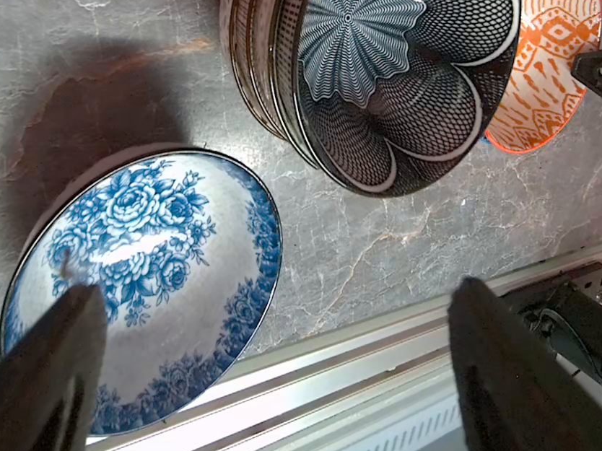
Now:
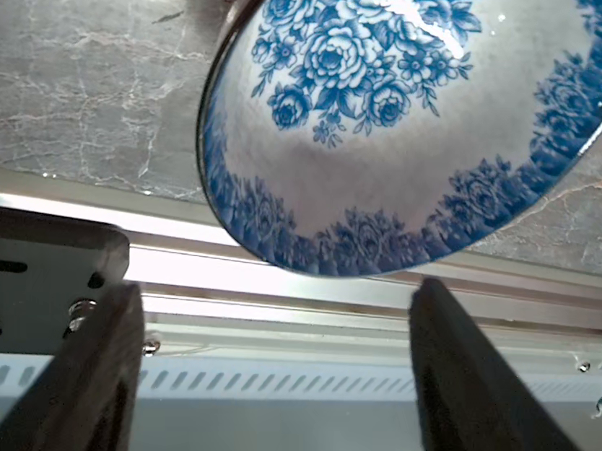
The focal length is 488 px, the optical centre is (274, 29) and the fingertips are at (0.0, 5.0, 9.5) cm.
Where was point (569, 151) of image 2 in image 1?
[274, 257]
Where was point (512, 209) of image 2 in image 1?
[261, 309]
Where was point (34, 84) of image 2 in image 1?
out of view
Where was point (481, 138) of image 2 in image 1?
[234, 269]
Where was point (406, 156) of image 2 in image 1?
[196, 304]
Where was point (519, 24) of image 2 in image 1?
[223, 191]
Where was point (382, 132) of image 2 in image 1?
[177, 294]
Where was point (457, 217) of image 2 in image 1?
[233, 332]
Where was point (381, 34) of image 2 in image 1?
[149, 231]
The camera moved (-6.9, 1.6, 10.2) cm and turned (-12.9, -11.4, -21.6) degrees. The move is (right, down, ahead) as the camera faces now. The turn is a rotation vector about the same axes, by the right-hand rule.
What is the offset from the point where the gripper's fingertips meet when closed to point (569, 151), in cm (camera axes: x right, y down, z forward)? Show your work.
Match in image 1: (274, 257)
Lens distortion: small
With the camera's turn undone = (274, 257) rotated by (12.9, 11.4, 21.6) degrees = (308, 140)
Parallax in x = 308 − 569 = -261 px
Pixels from centre = 308 − 274 = 34 px
Depth = (focal length × move right − pixels from centre × move ahead) ÷ parallax = (488 × (-6.9) − 34 × 10.2) ÷ (-261) = (-3367.2 − 346.8) ÷ (-261) = -3714 ÷ (-261) = 14.2 cm
Right of the camera ≈ 8.6 cm
Down from the camera ≈ 3.4 cm
Offset = (right, down, depth) − fingertips = (8.6, 3.4, 14.2) − (0.0, 5.0, 9.5) = (8.6, -1.6, 4.7) cm
Between the fingers? no
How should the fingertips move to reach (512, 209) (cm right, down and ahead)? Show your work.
Match in image 1: (261, 309)
Lens distortion: small
With the camera's turn undone = (261, 309) rotated by (12.9, 11.4, 21.6) degrees = (280, 175)
Parallax in x = 280 − 512 = -232 px
Pixels from centre = 280 − 274 = 6 px
Depth = (focal length × move right − pixels from centre × move ahead) ÷ parallax = (488 × (-6.9) − 6 × 10.2) ÷ (-232) = (-3367.2 − 61.2) ÷ (-232) = -3428.4 ÷ (-232) = 14.8 cm
Right of the camera ≈ 7.3 cm
Down from the camera ≈ 5.1 cm
Offset = (right, down, depth) − fingertips = (7.3, 5.1, 14.8) − (0.0, 5.0, 9.5) = (7.3, 0.1, 5.3) cm
Between the fingers? no
